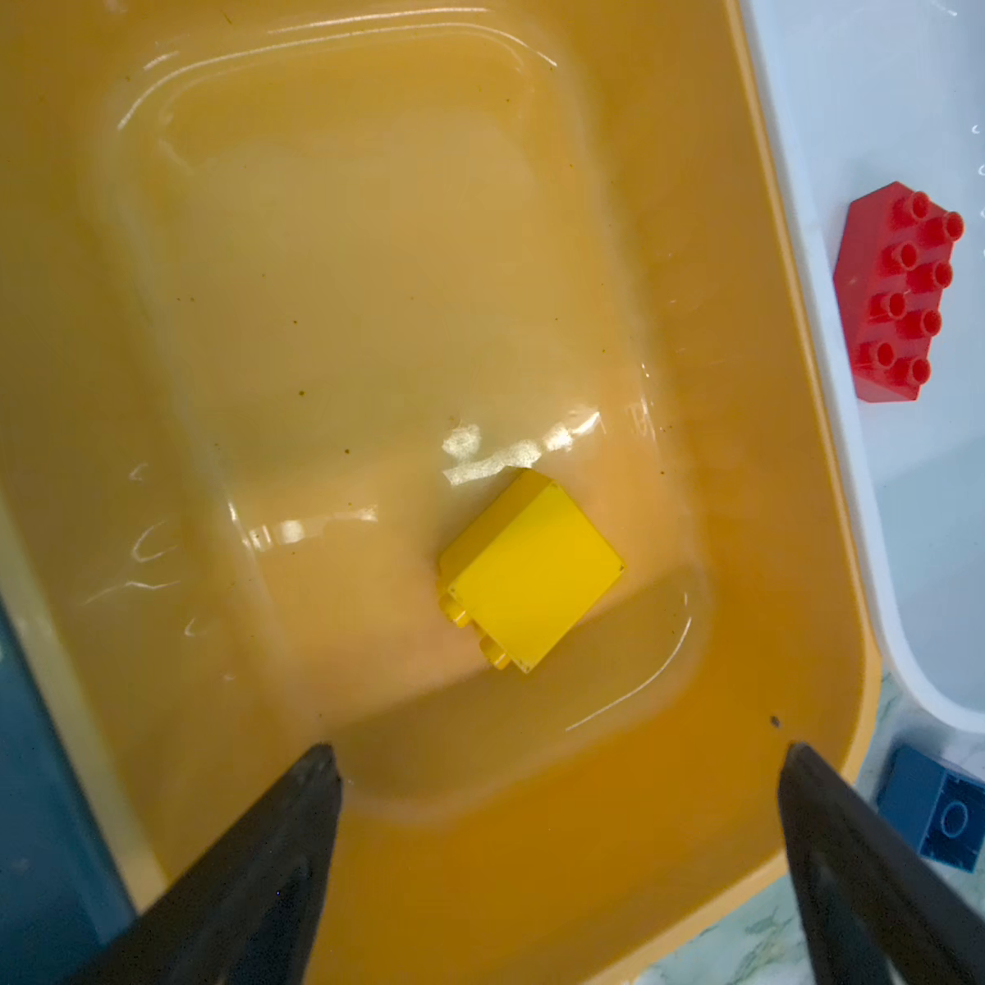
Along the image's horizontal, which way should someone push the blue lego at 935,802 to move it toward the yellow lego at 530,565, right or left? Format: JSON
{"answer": "left"}
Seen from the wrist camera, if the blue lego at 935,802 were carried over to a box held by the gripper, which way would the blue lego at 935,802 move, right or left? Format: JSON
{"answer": "left"}
